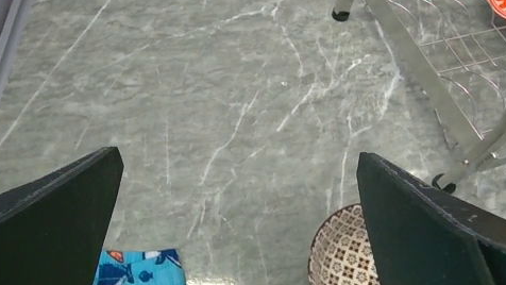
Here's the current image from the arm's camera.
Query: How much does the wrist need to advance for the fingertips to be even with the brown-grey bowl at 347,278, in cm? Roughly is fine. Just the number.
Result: 4
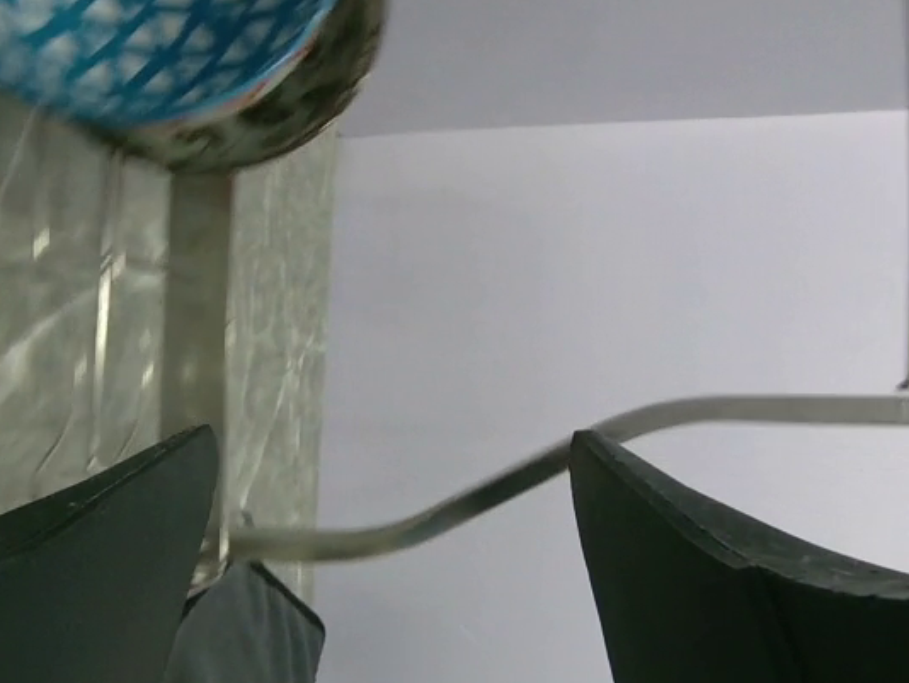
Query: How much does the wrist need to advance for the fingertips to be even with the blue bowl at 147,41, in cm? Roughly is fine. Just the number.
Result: 11
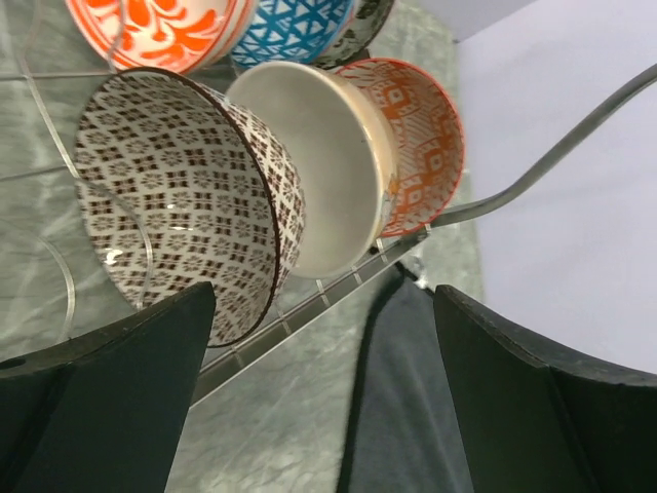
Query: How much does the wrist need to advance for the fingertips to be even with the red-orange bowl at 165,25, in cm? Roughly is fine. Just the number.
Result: 16
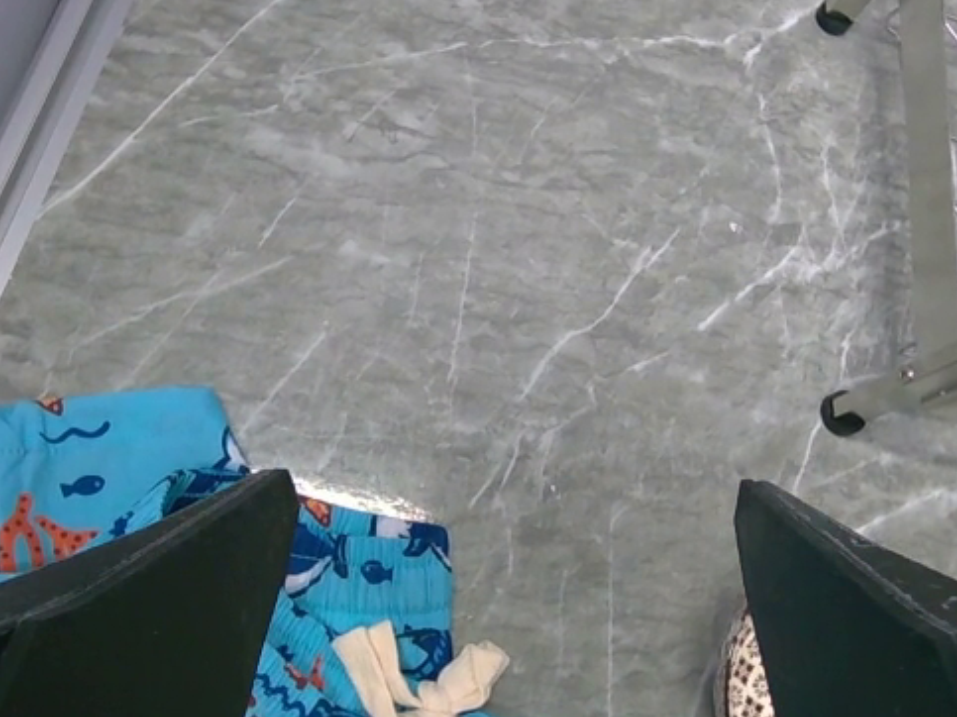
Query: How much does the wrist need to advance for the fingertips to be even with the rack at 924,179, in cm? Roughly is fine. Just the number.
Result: 25
